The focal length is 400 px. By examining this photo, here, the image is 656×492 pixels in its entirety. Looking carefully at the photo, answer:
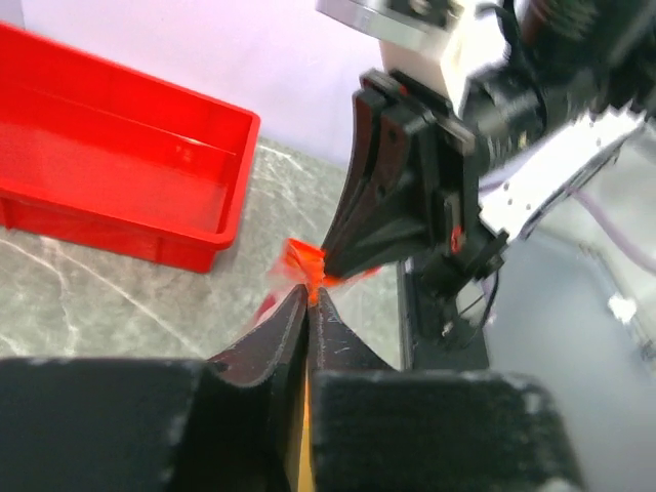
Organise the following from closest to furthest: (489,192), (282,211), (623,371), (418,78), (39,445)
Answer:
(39,445), (418,78), (489,192), (282,211), (623,371)

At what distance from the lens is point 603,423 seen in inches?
22.47

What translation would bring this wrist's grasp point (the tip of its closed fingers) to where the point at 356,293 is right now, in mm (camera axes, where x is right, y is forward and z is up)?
(47, 406, -45)

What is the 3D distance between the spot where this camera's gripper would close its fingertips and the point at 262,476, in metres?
0.09

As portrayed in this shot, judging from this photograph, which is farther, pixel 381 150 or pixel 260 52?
pixel 260 52

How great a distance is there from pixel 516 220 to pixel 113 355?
47.0cm

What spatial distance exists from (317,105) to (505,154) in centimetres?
57.2

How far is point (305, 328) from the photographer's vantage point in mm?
107

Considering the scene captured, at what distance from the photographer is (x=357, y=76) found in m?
0.70

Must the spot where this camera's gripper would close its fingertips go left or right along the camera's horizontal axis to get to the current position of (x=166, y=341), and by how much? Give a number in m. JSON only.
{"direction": "left", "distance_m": 0.156}

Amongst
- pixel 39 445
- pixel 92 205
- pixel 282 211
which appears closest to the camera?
pixel 39 445

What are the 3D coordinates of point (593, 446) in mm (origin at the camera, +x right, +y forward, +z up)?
(360, 534, -267)

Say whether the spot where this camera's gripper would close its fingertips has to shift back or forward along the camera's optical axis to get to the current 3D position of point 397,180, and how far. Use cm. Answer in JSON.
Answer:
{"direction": "forward", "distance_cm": 5.8}

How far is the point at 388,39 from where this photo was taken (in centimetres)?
16.9

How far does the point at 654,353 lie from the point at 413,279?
520 mm

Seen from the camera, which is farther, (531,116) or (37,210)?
(37,210)

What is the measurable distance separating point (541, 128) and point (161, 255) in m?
0.39

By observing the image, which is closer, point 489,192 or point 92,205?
point 92,205

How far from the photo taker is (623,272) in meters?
0.93

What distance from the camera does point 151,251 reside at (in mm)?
440

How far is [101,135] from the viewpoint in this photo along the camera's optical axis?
56.6 cm

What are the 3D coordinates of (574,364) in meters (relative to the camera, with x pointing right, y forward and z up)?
(0.398, 0.637, -0.186)

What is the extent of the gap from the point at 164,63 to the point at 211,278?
0.45 metres

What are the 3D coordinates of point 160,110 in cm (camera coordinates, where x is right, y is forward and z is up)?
(-24.9, 59.6, 20.7)

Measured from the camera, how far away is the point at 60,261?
0.42 m

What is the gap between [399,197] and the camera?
0.22m

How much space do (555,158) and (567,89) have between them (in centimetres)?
28.9
